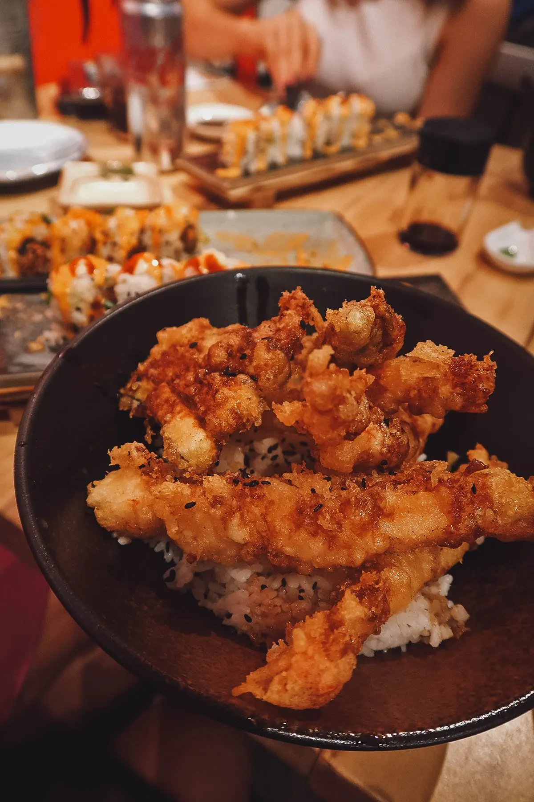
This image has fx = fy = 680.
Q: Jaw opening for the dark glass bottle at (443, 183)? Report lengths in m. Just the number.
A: 0.058
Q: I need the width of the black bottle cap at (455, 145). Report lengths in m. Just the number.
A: 0.056
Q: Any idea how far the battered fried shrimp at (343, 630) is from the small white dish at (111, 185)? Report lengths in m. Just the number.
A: 0.421
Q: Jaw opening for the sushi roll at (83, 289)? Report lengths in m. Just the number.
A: 0.043
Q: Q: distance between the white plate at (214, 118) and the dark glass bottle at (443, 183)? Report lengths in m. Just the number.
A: 0.300
